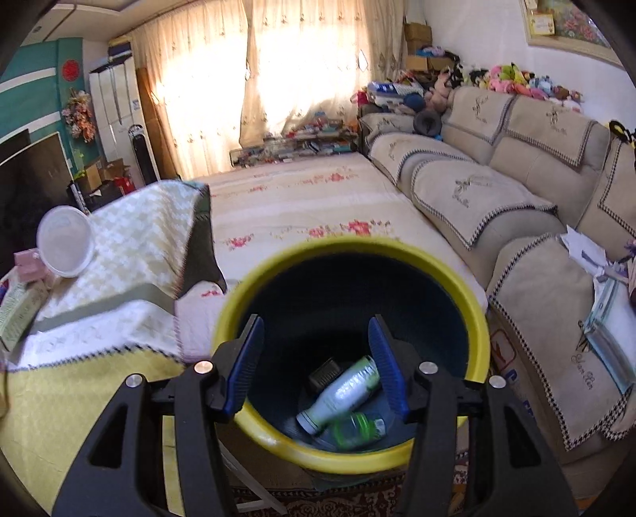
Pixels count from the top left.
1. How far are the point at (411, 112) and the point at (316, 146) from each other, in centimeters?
About 95.1 centimeters.
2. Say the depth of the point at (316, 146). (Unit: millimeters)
About 2165 millimeters.
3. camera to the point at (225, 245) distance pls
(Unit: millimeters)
About 1137 millimeters.
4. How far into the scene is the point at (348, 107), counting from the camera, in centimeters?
About 225.6 centimeters.
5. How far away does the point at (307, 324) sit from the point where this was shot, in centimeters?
About 29.0 centimeters.
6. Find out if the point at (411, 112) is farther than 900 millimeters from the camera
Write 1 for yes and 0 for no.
1
